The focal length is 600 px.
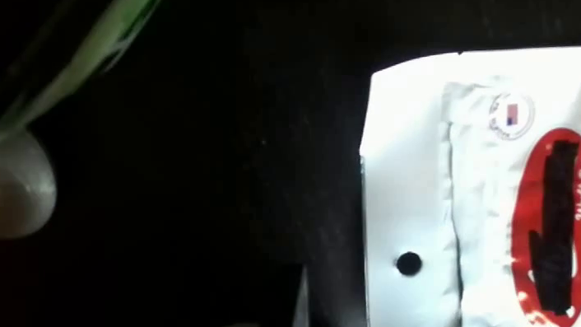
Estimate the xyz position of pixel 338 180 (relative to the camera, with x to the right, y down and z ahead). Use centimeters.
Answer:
(1.6, 0.6, 19.5)

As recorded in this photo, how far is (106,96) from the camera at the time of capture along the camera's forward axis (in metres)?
0.182

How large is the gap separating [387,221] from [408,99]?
0.040 meters

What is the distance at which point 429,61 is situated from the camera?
0.605 feet

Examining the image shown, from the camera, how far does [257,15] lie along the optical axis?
179mm

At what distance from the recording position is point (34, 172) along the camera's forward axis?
0.170 meters

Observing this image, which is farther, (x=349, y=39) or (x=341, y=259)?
(x=341, y=259)

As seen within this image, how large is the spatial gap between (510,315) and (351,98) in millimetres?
95

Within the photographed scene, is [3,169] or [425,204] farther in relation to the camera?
[425,204]

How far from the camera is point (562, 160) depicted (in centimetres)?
19.3

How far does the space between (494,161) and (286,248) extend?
0.243ft

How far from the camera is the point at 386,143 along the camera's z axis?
0.190 metres

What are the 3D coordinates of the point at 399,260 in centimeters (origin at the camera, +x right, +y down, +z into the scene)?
(3.7, 3.3, 19.8)

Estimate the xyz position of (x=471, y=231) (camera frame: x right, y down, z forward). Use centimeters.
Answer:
(6.1, 2.3, 19.6)

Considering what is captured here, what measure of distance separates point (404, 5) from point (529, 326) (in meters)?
0.119

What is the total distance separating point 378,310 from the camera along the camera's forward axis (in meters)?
0.202

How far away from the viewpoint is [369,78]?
0.186 m

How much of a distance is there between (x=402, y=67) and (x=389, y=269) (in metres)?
0.066

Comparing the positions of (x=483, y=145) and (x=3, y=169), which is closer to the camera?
(x=3, y=169)

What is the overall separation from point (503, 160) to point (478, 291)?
4.6 centimetres

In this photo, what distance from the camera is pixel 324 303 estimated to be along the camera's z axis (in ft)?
0.682
